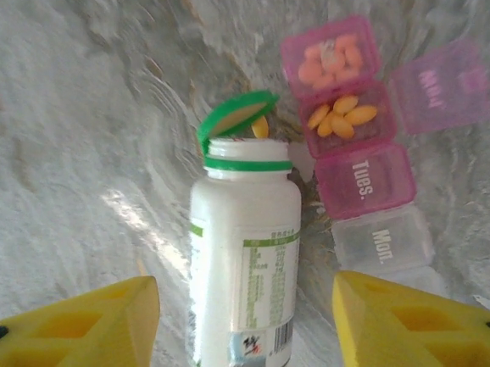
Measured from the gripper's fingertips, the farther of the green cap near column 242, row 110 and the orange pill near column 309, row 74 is the orange pill.
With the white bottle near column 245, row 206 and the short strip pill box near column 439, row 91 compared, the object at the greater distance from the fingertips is the short strip pill box.
